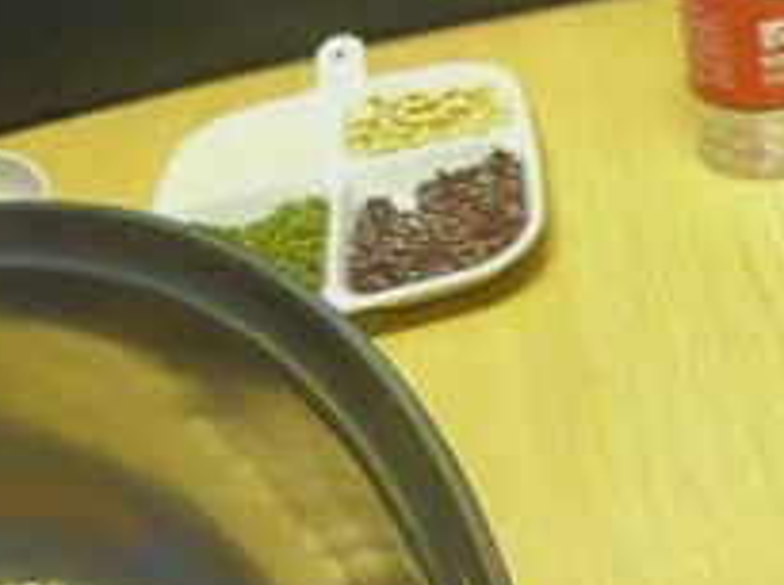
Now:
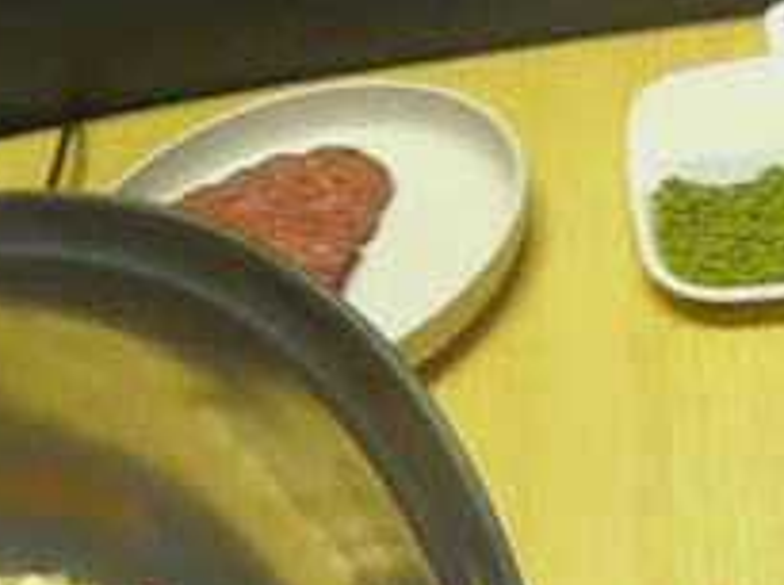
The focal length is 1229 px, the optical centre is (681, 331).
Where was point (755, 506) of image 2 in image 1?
hidden
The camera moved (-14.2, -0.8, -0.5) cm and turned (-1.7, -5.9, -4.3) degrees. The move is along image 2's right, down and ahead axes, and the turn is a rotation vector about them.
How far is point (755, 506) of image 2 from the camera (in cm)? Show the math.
Match in image 1: hidden, so can't triangulate
Depth ≈ 37.5 cm
